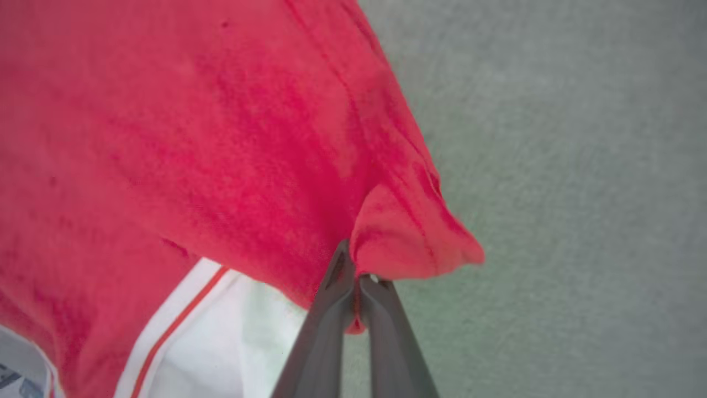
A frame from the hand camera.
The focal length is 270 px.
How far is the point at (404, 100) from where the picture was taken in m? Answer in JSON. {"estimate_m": 0.128}
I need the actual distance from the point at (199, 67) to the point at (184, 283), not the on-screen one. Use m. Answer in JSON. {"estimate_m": 0.107}
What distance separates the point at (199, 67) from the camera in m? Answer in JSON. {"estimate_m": 0.128}
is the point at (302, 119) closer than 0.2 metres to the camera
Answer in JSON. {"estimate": true}
